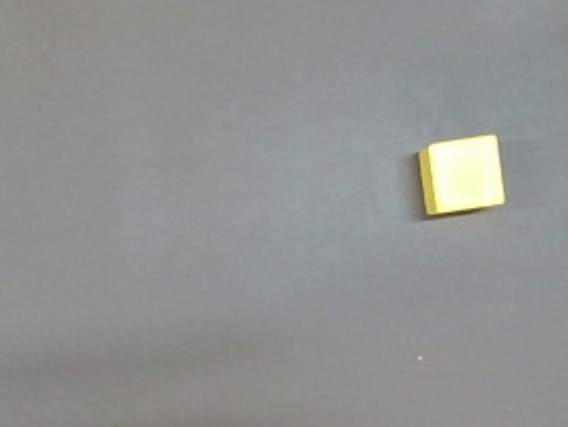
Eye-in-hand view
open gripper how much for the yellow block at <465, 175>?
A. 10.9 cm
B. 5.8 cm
B. 5.8 cm

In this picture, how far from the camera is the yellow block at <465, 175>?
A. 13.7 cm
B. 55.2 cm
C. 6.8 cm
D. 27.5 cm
B. 55.2 cm

